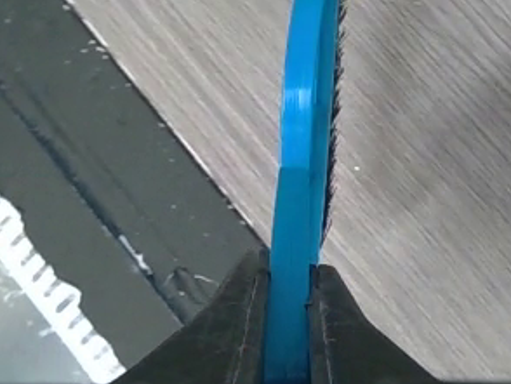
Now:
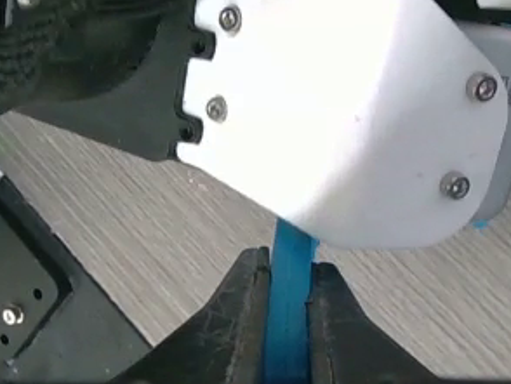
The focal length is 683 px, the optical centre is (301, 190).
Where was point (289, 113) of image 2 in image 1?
out of view
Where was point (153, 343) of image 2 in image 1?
out of view
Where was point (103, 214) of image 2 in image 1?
out of view
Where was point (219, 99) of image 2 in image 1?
out of view
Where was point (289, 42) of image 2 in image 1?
out of view
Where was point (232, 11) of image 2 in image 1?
out of view
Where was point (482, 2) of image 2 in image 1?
out of view
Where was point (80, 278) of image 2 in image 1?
out of view
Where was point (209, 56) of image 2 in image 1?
out of view
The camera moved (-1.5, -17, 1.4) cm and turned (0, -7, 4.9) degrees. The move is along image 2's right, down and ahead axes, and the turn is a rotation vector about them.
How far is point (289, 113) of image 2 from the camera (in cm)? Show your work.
Same point in image 1: out of view, so can't triangulate
Depth by eye: about 13.9 cm
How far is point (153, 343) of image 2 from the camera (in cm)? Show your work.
Same point in image 1: out of view, so can't triangulate
Depth by eye: about 33.6 cm
